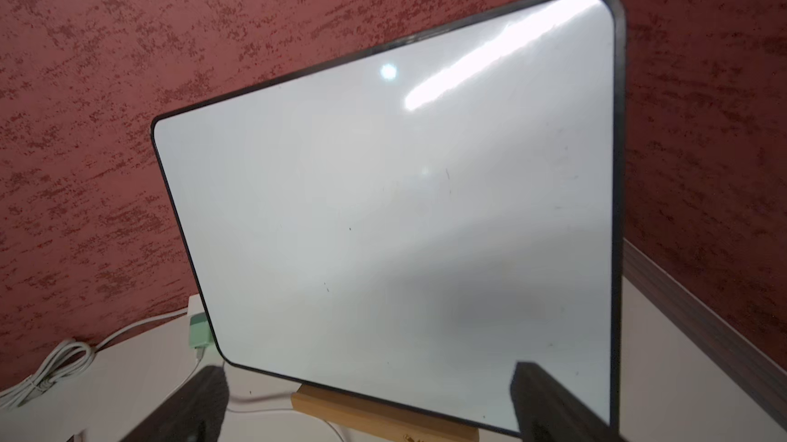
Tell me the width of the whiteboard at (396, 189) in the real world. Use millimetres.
301 mm
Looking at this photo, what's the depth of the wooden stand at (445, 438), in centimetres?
26.1 cm
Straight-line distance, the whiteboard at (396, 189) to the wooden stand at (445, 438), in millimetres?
203 mm
